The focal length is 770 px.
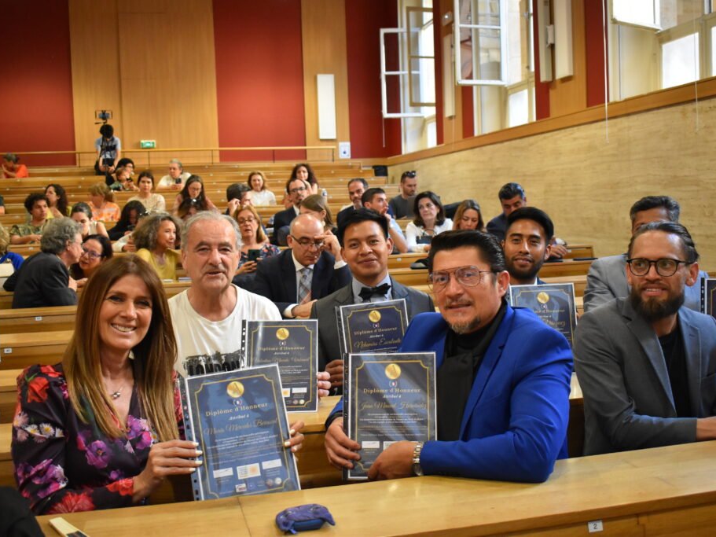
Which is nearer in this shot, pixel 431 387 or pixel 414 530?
pixel 414 530

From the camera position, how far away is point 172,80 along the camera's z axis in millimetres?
17475

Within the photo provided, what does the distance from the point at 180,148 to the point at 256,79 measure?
2507 mm

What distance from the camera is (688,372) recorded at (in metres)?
2.52

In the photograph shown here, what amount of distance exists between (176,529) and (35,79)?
17339mm

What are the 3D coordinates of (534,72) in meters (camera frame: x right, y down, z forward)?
(2.48, -2.75, 10.77)

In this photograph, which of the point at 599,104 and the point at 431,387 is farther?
the point at 599,104

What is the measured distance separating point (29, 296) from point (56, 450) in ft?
12.5

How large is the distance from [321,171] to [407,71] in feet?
8.93

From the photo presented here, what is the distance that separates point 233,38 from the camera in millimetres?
17579

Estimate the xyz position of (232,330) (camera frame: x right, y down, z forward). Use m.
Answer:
(-0.48, 0.24, 2.93)

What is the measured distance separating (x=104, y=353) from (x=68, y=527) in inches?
22.0

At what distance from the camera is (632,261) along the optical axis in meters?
2.62

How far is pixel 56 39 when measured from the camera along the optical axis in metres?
17.1

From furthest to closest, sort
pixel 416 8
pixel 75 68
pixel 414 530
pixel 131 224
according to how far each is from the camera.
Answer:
pixel 75 68, pixel 416 8, pixel 131 224, pixel 414 530

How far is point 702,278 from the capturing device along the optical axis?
333cm

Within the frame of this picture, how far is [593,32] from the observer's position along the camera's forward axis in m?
9.06

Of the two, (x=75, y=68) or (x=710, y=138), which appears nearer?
(x=710, y=138)

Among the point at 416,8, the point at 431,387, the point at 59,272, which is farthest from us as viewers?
the point at 416,8

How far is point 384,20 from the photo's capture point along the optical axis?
1785 cm

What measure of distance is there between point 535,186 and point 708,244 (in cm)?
344

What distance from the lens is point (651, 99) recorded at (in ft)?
25.8

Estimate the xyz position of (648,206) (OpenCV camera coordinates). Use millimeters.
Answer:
(1594, -340, 4186)
